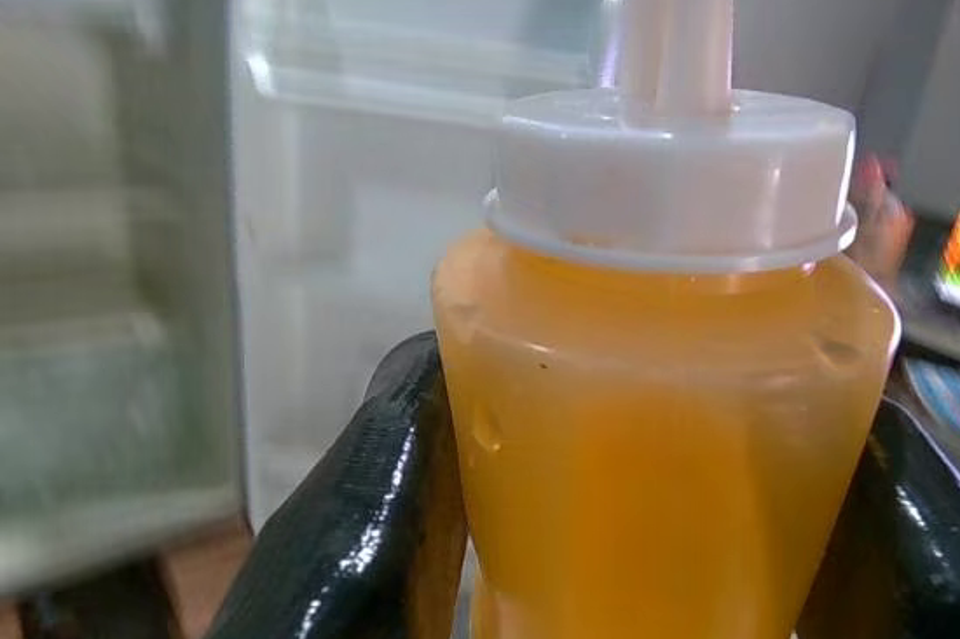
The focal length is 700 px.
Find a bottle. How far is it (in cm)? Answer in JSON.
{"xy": [599, 467], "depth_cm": 6.2}
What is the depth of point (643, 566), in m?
0.067
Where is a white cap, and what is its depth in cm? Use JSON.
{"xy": [672, 170], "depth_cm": 5.9}
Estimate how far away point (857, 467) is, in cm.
6.9
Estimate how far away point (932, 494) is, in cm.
6.3
